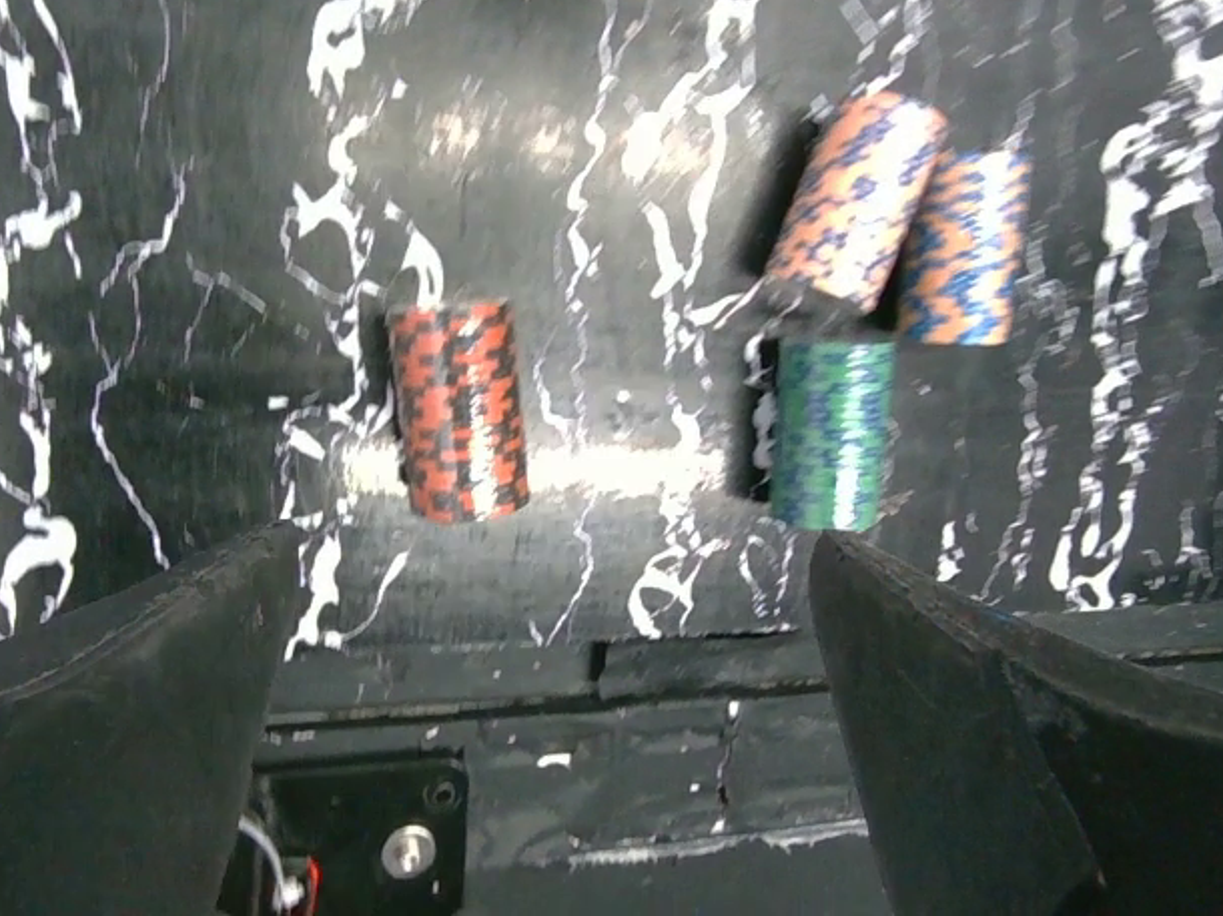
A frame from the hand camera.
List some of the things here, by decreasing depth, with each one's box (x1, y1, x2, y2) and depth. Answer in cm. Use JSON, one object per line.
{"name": "orange patterned cylinder", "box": [900, 150, 1031, 347], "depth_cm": 30.6}
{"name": "green cylinder", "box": [770, 339, 894, 531], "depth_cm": 30.5}
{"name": "orange patterned cylinder", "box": [766, 92, 946, 313], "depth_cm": 28.9}
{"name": "orange patterned cylinder", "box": [387, 299, 529, 523], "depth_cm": 26.4}

